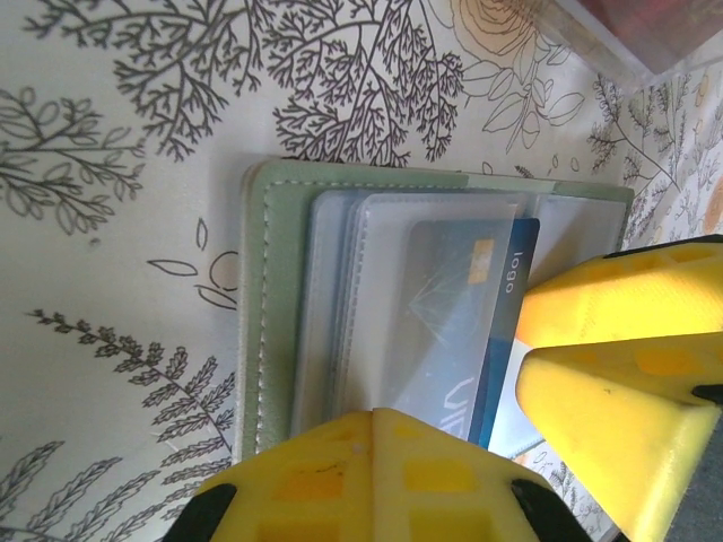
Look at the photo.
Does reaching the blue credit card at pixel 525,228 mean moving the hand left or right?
right
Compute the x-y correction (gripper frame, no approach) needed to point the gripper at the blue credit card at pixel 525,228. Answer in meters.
right 0.040m and up 0.032m
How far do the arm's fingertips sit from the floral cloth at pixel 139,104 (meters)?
0.074m
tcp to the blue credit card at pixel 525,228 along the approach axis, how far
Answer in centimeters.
3.9cm
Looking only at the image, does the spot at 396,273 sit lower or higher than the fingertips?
higher
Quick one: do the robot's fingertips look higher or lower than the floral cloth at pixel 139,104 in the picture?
lower
